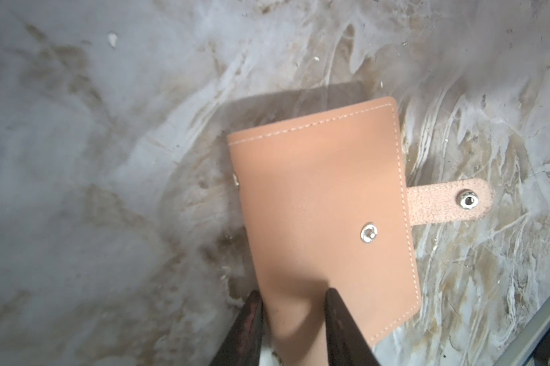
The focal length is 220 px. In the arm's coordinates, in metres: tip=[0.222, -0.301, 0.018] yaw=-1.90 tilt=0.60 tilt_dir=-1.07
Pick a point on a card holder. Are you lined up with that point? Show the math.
Card holder: pixel (322, 181)
Spot straight below the gripper: (293, 301)
Error right in the image ≈ 0.007 m
Error up in the image ≈ 0.048 m
Image right, in the arm's axes = (cos(yaw), sin(yaw)) = (cos(-1.90), sin(-1.90)) = (-0.323, -0.946)
Image up, in the arm's axes = (-sin(yaw), cos(yaw)) = (0.946, -0.323)
Move = error right · image right + error up · image up = 0.007 · (-0.323, -0.946) + 0.048 · (0.946, -0.323) = (0.043, -0.022) m
New position = tip + move = (0.222, -0.301) + (0.043, -0.022) = (0.265, -0.323) m
Length of the move = √(0.043² + (-0.022)²) = 0.048 m
Lined up (within 0.02 m)? 0.048 ≥ 0.02, so no
